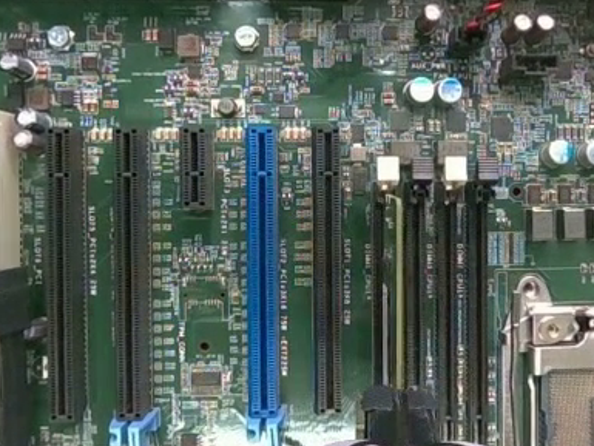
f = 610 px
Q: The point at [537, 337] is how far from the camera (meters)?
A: 0.191 meters.
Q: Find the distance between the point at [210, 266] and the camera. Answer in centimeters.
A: 20.0 centimeters.
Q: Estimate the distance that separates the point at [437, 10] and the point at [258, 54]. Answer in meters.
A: 0.059 meters.
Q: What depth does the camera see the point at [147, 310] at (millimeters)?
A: 200 millimeters.
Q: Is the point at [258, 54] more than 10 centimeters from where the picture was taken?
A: Yes.
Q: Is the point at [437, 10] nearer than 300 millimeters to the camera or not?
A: Yes.
